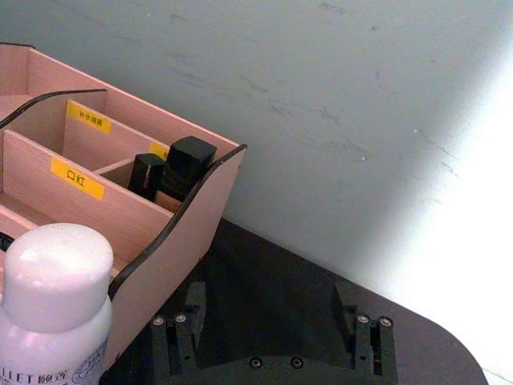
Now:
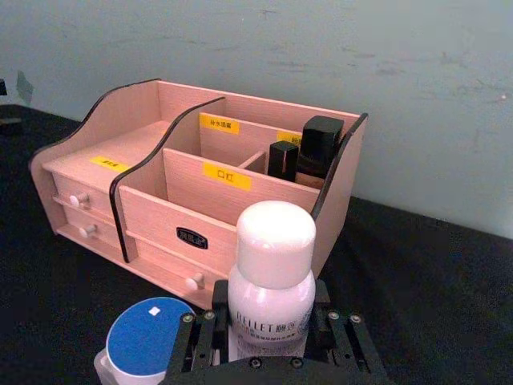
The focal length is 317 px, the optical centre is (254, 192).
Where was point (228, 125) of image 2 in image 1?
[99, 122]
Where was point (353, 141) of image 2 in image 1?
[223, 170]
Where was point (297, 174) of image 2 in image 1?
[158, 192]
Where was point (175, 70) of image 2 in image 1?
[61, 42]
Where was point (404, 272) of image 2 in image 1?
[253, 304]
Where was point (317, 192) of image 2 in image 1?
[171, 216]
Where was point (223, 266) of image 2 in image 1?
hidden
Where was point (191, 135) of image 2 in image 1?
[52, 122]
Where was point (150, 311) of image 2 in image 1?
out of view
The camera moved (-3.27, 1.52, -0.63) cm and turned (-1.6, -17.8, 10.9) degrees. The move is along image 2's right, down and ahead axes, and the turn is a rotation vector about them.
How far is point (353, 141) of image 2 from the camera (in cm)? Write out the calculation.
Match in image 1: (223, 170)
Lens distortion: small
Corrected for the turn = (223, 170) rotated by (1.6, 17.8, -10.9) degrees = (317, 157)
Disparity in x = 317 − 353 = -36 px
Pixels from centre = 317 − 254 = 63 px
Depth = (focal length × move right − pixels from centre × move ahead) ÷ disparity = (317 × (-3.27) − 63 × (-0.63)) ÷ (-36) = (-1036.59 − (-39.69)) ÷ (-36) = -996.9 ÷ (-36) = 27.7 cm
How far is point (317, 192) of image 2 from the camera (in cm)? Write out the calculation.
Match in image 1: (171, 216)
Lens distortion: small
Corrected for the turn = (171, 216) rotated by (1.6, 17.8, -10.9) degrees = (276, 212)
Disparity in x = 276 − 317 = -41 px
Pixels from centre = 276 − 254 = 22 px
Depth = (focal length × move right − pixels from centre × move ahead) ÷ disparity = (317 × (-3.27) − 22 × (-0.63)) ÷ (-41) = (-1036.59 − (-13.86)) ÷ (-41) = -1022.73 ÷ (-41) = 24.9 cm
